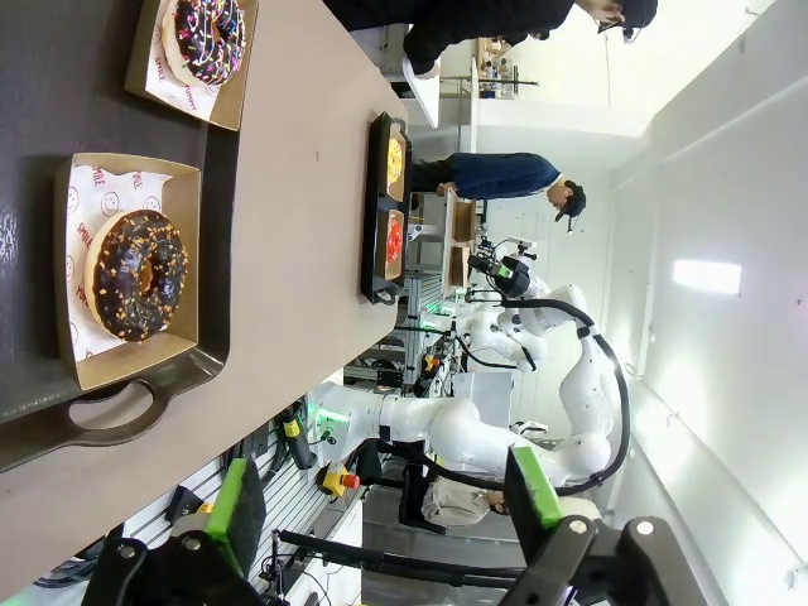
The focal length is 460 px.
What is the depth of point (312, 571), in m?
1.004
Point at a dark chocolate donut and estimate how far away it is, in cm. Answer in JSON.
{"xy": [142, 258], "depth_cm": 27.3}
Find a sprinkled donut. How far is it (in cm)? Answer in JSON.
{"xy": [203, 30], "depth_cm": 28.8}
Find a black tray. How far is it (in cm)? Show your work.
Pixel: (380, 291)
Edges: (381, 301), (392, 119)
Size in pixels = √((392 − 381)² + (301 − 119)²) = 182 px
True size ≈ 38.3 cm
Depth = focal length × true size / size in pixels = 460 × 38.3 / 182 = 96.8 cm
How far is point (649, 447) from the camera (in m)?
3.250
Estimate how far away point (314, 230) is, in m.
0.670
